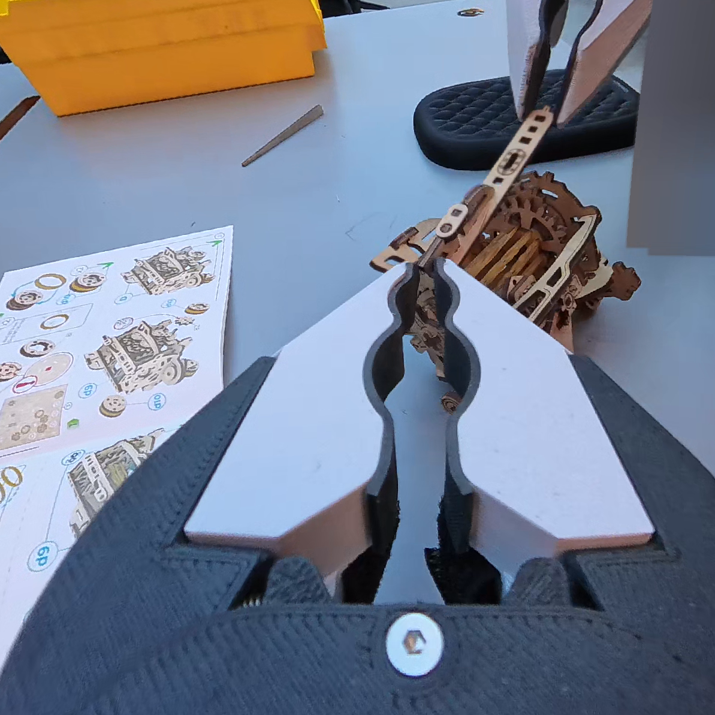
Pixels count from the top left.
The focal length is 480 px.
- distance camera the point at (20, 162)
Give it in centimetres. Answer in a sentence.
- Looking through the camera, the point at (20, 162) is about 45.7 centimetres away.
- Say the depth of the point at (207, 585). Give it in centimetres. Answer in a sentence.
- The point at (207, 585) appears at a camera distance of 6.6 centimetres.
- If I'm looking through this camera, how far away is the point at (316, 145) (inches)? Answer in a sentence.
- Looking through the camera, the point at (316, 145) is about 15.6 inches away.
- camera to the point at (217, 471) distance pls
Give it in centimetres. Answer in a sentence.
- From the viewpoint of this photo, the point at (217, 471) is 7.9 centimetres away.
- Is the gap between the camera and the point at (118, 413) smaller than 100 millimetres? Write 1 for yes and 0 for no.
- 0
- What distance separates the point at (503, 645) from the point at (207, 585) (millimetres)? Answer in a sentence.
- The Euclidean distance from the point at (503, 645) to the point at (207, 585) measures 36 millimetres.
